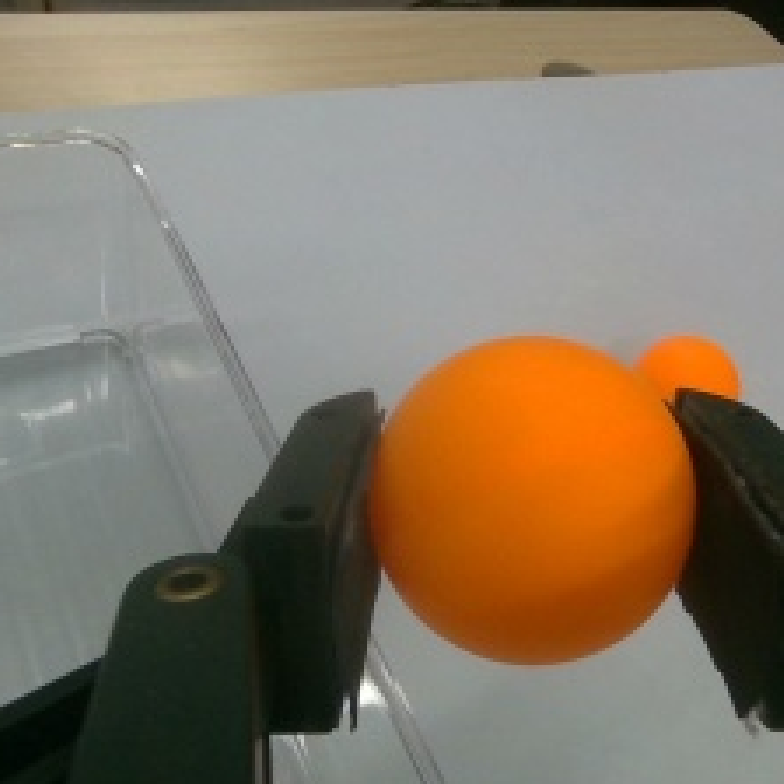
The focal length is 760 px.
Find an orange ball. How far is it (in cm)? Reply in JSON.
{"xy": [530, 488], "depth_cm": 6.9}
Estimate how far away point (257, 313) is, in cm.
27.3
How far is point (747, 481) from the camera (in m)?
0.075
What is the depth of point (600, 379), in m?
0.076
